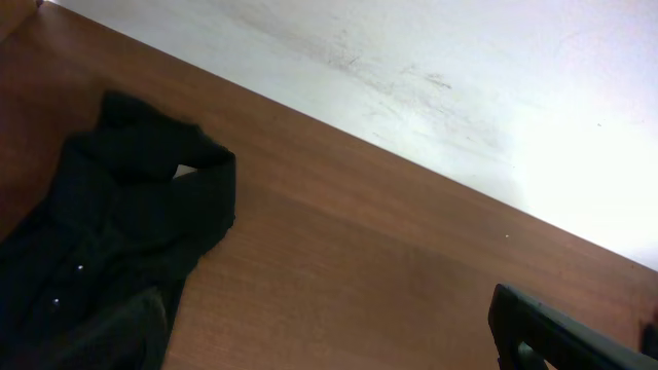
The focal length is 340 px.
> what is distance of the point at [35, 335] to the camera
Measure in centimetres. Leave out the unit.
31.3
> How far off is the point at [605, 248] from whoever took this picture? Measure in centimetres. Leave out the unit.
70.6
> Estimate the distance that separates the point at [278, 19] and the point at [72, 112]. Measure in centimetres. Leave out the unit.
28.4
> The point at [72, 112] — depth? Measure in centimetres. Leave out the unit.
41.7
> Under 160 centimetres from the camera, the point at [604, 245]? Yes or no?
Yes
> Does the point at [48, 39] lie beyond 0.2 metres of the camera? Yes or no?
Yes
